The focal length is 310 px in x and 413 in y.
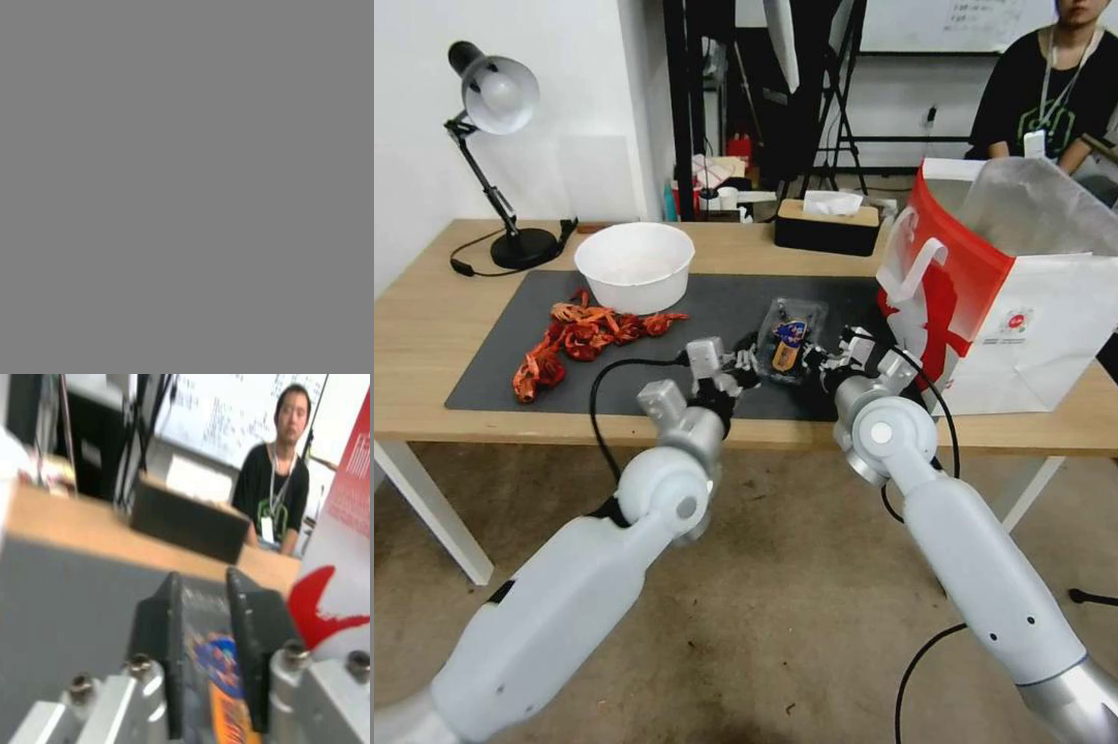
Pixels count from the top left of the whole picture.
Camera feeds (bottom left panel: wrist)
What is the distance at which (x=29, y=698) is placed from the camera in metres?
0.211

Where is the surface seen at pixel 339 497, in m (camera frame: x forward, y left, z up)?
(0.409, -0.200, 0.060)

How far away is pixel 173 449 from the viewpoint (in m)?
2.566

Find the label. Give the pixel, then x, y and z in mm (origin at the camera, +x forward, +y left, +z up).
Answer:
[221, 681], at (295, -34, -88)

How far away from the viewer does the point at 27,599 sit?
0.980 ft

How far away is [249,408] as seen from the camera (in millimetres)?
2593

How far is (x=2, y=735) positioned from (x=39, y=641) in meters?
0.081

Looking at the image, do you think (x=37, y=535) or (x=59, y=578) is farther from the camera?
(x=37, y=535)

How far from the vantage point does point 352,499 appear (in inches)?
15.38

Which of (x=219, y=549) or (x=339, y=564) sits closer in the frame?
(x=339, y=564)

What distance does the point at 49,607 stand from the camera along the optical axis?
30.0 cm

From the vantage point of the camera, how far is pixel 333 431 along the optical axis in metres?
2.857

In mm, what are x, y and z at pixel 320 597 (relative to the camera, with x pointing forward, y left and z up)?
(415, -178, -39)

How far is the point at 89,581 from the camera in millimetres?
367

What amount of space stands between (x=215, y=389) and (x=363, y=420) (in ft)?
7.232

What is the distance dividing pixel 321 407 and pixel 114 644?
2979 millimetres

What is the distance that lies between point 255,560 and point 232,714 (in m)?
0.438

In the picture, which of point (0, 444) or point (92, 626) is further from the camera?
point (0, 444)
